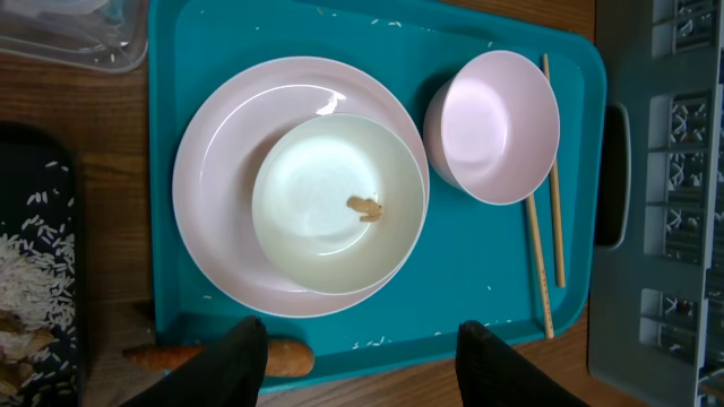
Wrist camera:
In this photo, of the spot at pixel (519, 181) and the spot at pixel (123, 308), the more distant one is the spot at pixel (519, 181).
The depth of the spot at pixel (339, 280) is 26.4cm.
The spot at pixel (661, 40) sits 34.0cm from the camera.
Between the spot at pixel (553, 115) and the spot at pixel (606, 111), the more distant from the lens is the spot at pixel (606, 111).
The range from the camera to the spot at pixel (386, 363) is 31.1cm.
The Euclidean distance from the spot at pixel (123, 308) to the spot at pixel (519, 181) measures 31.8cm.
